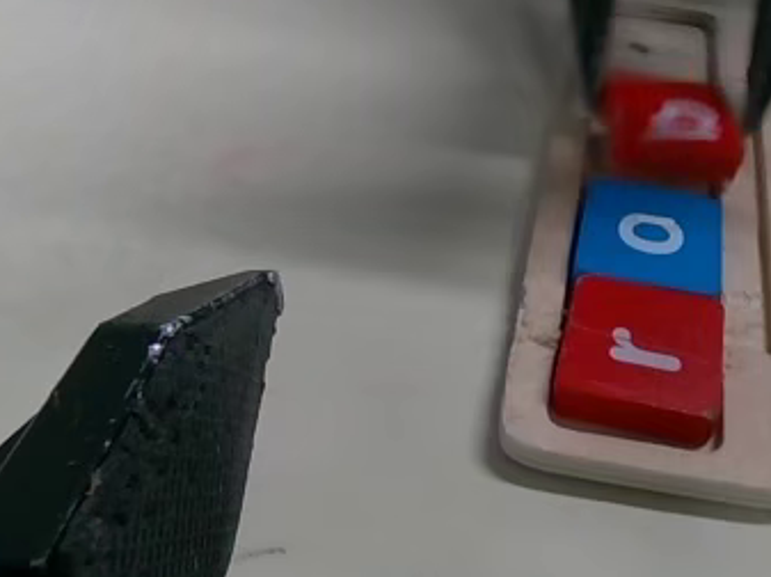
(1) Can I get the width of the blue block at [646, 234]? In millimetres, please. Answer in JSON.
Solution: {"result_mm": 31}
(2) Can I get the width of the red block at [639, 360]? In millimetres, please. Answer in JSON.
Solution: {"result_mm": 31}
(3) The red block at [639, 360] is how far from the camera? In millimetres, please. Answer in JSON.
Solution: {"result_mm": 173}
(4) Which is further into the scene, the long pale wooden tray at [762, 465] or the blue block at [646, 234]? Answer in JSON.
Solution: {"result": "blue block"}
